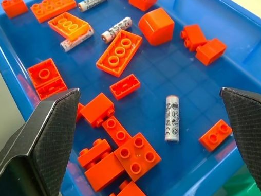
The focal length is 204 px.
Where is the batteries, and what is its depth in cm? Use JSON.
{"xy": [173, 117], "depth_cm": 19.2}
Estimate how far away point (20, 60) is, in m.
0.245
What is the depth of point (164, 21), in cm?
23.2
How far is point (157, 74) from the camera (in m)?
0.230
